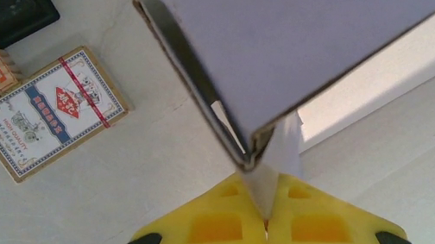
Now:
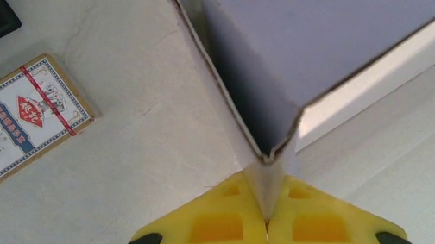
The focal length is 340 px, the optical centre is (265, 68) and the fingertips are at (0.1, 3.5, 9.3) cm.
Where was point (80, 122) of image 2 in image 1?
[114, 115]
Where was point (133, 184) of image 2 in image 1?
[163, 178]
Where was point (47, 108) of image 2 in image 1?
[83, 99]
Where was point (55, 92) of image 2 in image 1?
[91, 84]
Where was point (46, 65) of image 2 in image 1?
[83, 58]
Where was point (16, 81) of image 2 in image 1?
[55, 72]
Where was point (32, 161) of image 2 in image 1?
[67, 151]
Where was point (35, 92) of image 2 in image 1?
[72, 84]
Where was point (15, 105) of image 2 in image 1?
[53, 96]
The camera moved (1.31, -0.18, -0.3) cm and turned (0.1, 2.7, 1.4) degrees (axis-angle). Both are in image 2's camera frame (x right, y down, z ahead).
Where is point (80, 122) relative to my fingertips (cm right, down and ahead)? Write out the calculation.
Match in image 1: (114, 115)
Lens distortion: small
Corrected for the turn = (114, 115) rotated by (-0.1, -2.7, -1.4) degrees = (96, 121)
Shift in x = 96 - 80 = 16 px
Pixels from centre = 96 - 265 = -169 px
Depth = (focal length * move right - pixels from centre * move ahead) / shift = (340 * 1.31 - (-169) * (-0.3)) / 16 = (445.4 - 50.7) / 16 = 394.7 / 16 = 24.7 cm
Right of the camera = (x - centre x) * depth / focal length = (80 - 265) * 24.7 / 340 = -13.4 cm
Down from the camera = (y - centre y) * depth / focal length = (122 - 68) * 24.7 / 340 = 3.9 cm
Offset = (right, down, depth) - fingertips = (-13.4, 3.9, 24.7) - (0.1, 3.5, 9.3) = (-13.5, 0.4, 15.4) cm
Between the fingers? no
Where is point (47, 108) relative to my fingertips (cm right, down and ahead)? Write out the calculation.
Match in image 1: (83, 99)
Lens distortion: small
Corrected for the turn = (83, 99) rotated by (-0.1, -2.7, -1.4) degrees = (63, 105)
Shift in x = 63 - 47 = 16 px
Pixels from centre = 63 - 265 = -202 px
Depth = (focal length * move right - pixels from centre * move ahead) / shift = (340 * 1.31 - (-202) * (-0.3)) / 16 = (445.4 - 60.6) / 16 = 384.8 / 16 = 24.1 cm
Right of the camera = (x - centre x) * depth / focal length = (47 - 265) * 24.1 / 340 = -15.5 cm
Down from the camera = (y - centre y) * depth / focal length = (108 - 68) * 24.1 / 340 = 2.8 cm
Offset = (right, down, depth) - fingertips = (-15.5, 2.8, 24.1) - (0.1, 3.5, 9.3) = (-15.6, -0.7, 14.8) cm
Between the fingers? no
